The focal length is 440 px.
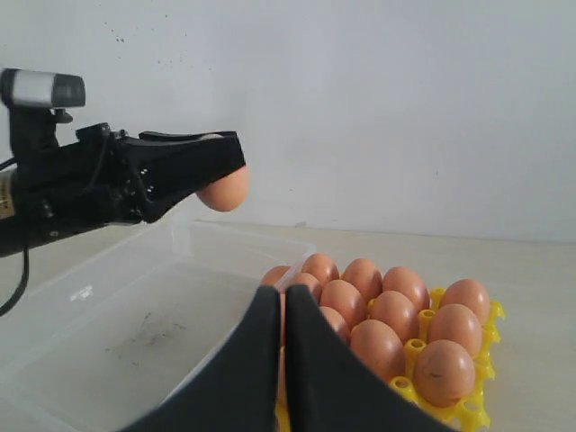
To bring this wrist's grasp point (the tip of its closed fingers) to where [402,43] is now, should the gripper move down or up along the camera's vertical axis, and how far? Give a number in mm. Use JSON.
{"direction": "up", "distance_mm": 233}

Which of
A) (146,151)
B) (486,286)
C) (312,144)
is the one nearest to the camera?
(146,151)

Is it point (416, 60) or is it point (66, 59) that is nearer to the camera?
point (416, 60)

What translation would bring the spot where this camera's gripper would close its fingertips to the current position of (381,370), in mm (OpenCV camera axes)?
(69, 94, 205)

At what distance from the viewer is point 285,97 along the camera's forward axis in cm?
65.5

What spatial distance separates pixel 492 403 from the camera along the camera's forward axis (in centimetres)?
37.5

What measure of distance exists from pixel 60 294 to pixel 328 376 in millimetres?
524

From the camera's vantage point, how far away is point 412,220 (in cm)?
68.1

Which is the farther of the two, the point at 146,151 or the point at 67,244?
the point at 67,244

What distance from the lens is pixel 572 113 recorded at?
564 mm

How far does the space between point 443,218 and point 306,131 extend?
0.242m

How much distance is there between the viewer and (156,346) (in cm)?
47.2

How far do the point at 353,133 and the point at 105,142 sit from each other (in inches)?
16.36

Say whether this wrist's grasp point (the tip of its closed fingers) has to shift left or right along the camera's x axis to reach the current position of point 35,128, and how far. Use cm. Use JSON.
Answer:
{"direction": "left", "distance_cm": 17.5}

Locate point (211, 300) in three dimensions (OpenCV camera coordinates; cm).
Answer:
(-9.4, 12.7, 55.1)

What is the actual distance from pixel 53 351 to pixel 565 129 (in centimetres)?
66.1

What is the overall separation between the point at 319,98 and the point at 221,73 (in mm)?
153

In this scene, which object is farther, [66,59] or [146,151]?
[66,59]

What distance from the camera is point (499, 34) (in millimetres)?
549

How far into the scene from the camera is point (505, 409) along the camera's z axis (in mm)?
369

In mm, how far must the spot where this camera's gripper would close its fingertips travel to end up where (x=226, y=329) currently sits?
395

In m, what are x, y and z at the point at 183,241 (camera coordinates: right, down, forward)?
(-0.157, 0.067, 0.673)

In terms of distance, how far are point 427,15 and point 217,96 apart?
317 mm

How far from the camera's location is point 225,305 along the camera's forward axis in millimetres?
539

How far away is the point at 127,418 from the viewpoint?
38.3cm

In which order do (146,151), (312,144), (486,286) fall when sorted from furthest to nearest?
1. (312,144)
2. (486,286)
3. (146,151)

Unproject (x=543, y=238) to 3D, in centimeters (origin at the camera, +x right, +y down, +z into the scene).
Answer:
(36.5, 5.9, 63.9)
